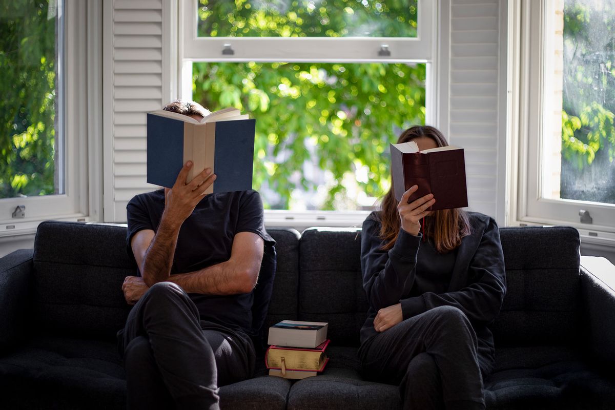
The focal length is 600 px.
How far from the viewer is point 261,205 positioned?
6.96ft

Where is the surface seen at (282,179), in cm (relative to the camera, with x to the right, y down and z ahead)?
(-20, -20, 473)

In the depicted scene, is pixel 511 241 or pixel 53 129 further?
pixel 53 129

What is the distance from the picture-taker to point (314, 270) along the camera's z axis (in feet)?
7.39

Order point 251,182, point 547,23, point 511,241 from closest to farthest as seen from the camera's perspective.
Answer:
point 251,182, point 511,241, point 547,23

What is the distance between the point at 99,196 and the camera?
9.00ft

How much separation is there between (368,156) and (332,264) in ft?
8.48

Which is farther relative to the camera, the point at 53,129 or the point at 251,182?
the point at 53,129

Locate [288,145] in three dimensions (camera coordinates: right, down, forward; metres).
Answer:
(-0.15, -0.47, 4.75)

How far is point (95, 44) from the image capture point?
107 inches

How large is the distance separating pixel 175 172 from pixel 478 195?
4.74 ft

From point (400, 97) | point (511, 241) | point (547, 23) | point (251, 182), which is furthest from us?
point (400, 97)

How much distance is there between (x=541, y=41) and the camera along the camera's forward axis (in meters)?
2.66

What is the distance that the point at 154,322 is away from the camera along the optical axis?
1.60m

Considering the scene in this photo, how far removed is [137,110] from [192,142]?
1.11m

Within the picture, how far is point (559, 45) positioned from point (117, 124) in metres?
2.02

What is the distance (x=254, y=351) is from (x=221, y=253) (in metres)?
0.34

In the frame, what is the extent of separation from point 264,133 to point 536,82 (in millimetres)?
2336

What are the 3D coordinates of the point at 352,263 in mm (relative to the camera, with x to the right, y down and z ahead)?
(171, 221, 2256)

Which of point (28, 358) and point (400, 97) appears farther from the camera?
point (400, 97)

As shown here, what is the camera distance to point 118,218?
2.72m

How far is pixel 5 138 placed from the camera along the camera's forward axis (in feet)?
8.50

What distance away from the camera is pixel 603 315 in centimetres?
192
